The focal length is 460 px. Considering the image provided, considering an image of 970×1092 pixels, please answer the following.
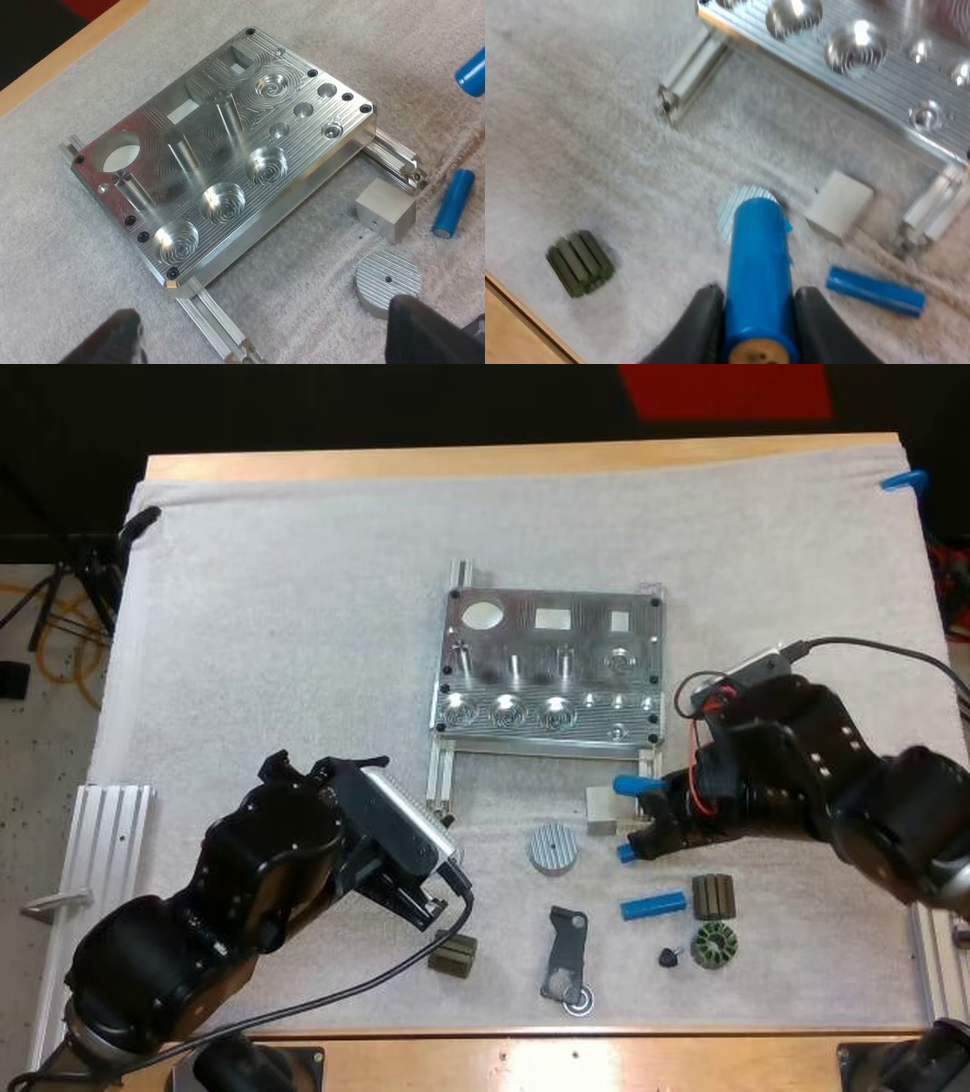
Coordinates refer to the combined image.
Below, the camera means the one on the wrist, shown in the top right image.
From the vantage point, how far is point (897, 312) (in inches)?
12.39

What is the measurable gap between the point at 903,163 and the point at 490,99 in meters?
0.404

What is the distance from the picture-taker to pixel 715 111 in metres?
0.397

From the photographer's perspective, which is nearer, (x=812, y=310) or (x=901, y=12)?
(x=812, y=310)

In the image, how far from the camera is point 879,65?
0.304 metres

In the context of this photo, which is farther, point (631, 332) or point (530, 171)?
point (530, 171)

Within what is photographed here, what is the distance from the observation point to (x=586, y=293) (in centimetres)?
39.2

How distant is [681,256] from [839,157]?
0.150 m

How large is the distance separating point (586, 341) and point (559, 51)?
279mm

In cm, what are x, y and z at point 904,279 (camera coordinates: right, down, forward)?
(11.9, 6.3, 32.4)

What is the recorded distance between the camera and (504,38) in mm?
489

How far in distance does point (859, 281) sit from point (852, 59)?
0.152 m

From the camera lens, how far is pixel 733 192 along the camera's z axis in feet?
1.140

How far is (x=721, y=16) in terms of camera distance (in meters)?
0.348

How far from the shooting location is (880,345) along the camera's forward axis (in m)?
0.322

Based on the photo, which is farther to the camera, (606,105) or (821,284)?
(606,105)

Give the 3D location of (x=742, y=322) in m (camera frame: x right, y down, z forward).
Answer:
(0.002, 0.027, 0.093)

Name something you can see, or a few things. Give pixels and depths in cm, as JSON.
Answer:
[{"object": "blue cylinder", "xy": [756, 281], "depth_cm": 10.6}, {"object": "mat", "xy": [636, 167], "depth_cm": 40.8}]
